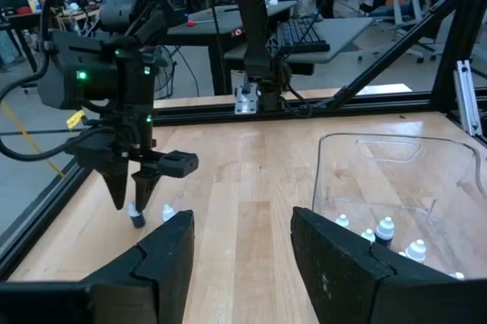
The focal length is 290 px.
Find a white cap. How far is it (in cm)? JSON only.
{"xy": [386, 226], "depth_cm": 33.0}
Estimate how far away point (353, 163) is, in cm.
51.3
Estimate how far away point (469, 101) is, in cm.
56.8
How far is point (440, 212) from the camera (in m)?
0.397
